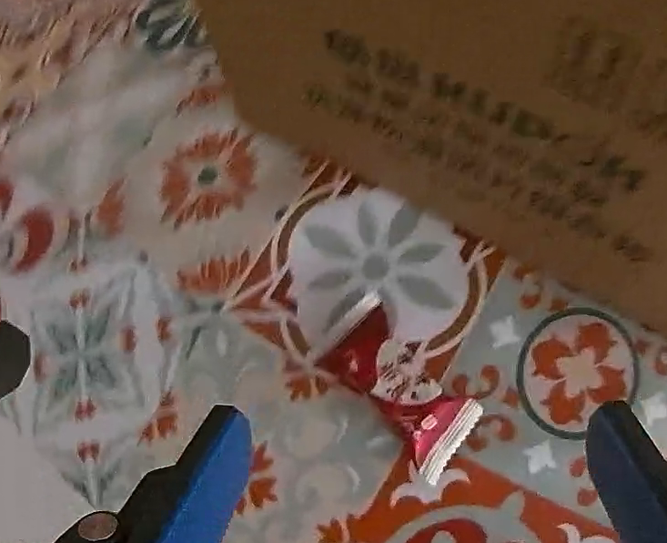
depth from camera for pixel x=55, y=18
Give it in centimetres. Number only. 34
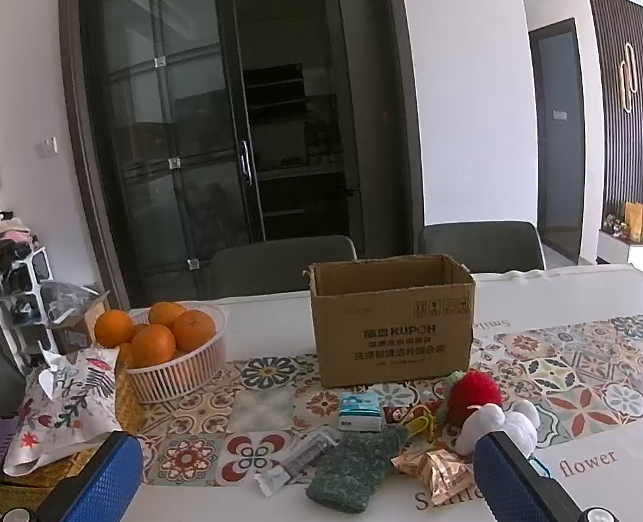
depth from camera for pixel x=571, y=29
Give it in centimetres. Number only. 245
